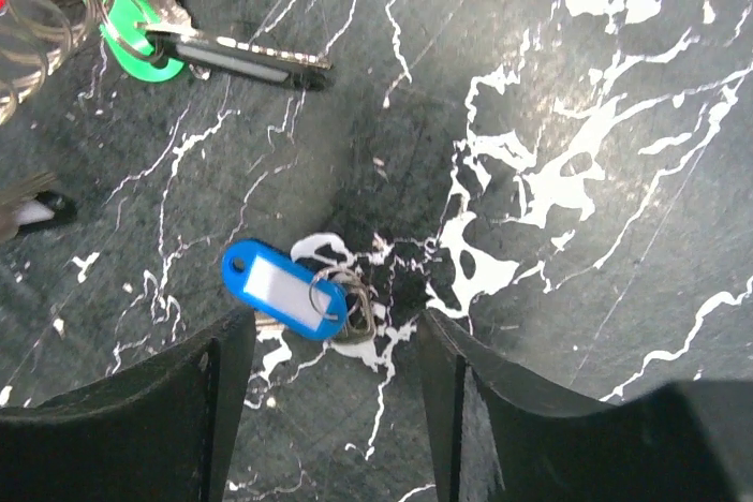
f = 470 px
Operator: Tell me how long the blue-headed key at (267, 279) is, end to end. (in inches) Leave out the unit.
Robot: 1.9
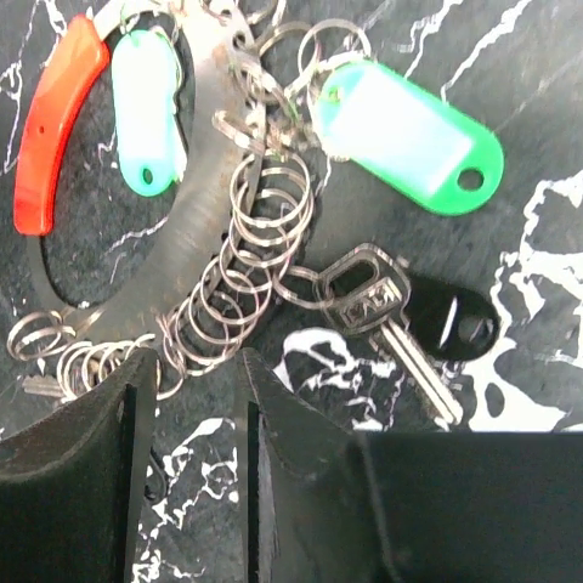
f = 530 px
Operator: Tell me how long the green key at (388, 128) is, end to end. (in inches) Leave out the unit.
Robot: 1.9
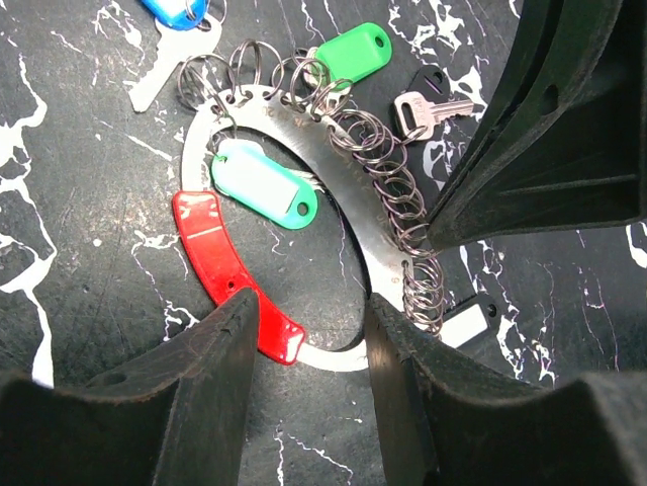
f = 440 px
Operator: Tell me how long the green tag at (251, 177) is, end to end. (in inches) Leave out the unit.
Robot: 1.9
